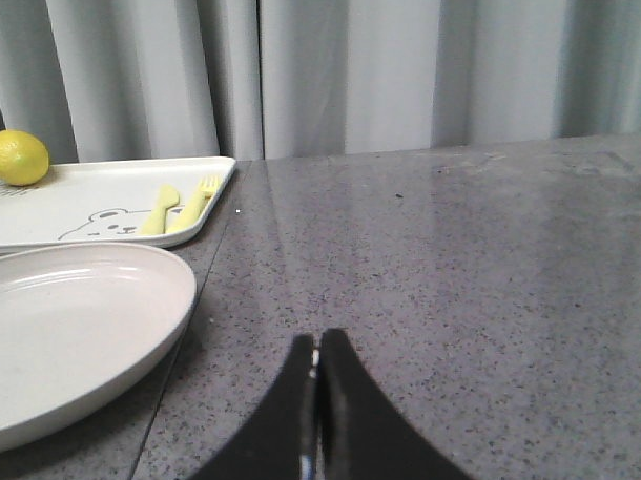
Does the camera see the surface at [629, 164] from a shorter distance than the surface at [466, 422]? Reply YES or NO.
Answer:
NO
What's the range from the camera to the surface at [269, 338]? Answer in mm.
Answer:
approximately 305 mm
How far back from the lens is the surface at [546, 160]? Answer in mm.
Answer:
approximately 632 mm
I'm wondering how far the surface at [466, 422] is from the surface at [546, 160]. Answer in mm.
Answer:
approximately 483 mm
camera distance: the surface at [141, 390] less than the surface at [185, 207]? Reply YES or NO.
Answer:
YES
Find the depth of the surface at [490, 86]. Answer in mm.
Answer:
approximately 708 mm
